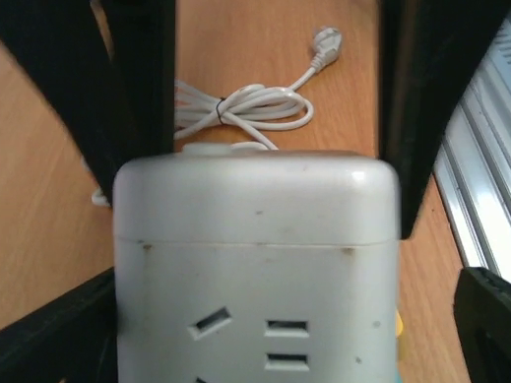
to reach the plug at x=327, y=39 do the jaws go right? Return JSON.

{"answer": true}

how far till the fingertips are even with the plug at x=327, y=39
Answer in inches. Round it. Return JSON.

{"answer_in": 15}

